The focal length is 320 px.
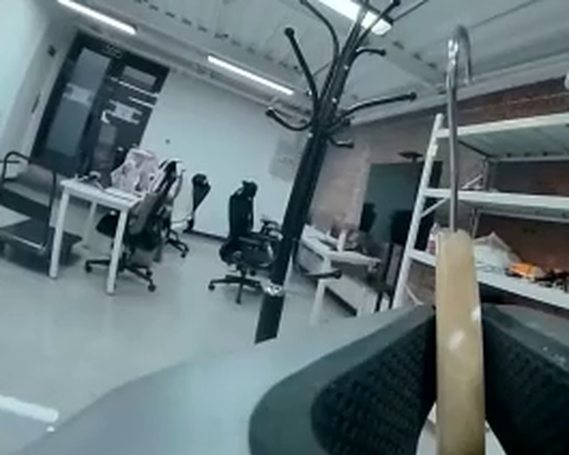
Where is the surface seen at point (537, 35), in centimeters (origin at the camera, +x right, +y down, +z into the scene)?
(184.7, -149.3, 167.8)

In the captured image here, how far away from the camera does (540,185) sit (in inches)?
67.13

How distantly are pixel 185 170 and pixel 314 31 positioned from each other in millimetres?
1923

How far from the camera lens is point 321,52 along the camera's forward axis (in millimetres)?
3650

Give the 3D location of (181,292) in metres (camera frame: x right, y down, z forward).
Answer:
(-1.019, 0.642, 3.504)

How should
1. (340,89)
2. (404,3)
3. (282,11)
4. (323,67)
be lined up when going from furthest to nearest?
(323,67) → (282,11) → (404,3) → (340,89)

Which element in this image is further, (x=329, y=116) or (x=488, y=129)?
(x=488, y=129)

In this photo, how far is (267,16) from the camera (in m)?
3.23

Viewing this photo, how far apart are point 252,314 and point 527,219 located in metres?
2.63

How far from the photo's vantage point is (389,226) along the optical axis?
2773 mm

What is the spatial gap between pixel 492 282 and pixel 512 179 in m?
1.05

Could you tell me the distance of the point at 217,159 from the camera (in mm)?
5829

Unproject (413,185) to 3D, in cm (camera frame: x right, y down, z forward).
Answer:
(101.3, -32.1, 249.3)

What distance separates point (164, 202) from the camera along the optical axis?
3.37 meters

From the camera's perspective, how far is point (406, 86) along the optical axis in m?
3.69

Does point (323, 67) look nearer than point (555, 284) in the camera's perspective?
No

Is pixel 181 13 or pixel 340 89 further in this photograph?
pixel 181 13

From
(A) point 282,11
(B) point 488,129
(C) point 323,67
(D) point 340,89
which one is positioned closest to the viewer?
(D) point 340,89

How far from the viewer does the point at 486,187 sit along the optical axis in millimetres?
2177

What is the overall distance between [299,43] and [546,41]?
9.203 ft

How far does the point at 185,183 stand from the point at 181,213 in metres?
0.28

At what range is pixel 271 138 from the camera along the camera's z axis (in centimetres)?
592.3

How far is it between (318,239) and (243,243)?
860 millimetres
